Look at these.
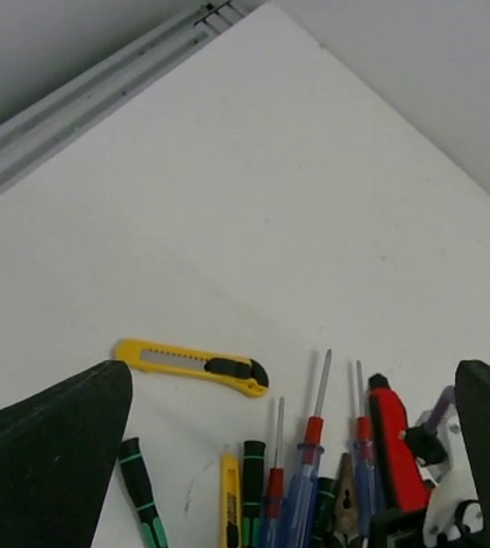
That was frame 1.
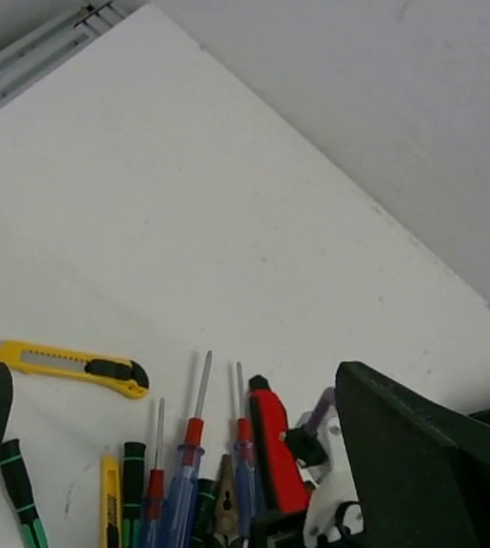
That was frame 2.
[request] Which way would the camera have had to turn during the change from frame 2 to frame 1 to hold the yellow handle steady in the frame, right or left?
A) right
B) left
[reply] A
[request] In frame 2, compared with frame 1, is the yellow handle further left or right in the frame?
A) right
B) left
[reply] B
